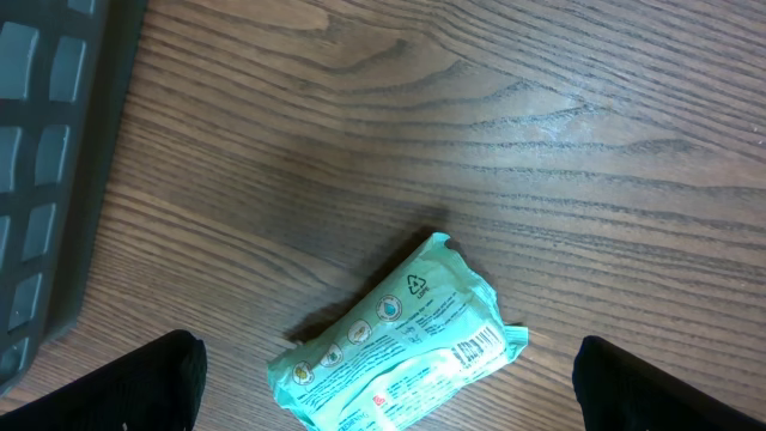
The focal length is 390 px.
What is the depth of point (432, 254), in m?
0.191
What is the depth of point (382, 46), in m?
0.191
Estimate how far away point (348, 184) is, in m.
0.207
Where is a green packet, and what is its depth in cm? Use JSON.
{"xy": [421, 339], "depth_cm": 19.3}
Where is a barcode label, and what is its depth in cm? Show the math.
Pixel: (482, 347)
Opposite edges: (459, 361), (498, 335)
Size in pixels = √((498 - 459)² + (361 - 335)²) = 47 px
Actual size ≈ 2.4 cm
Depth = focal length · actual size / size in pixels = 390 · 2.4 / 47 = 19.9 cm
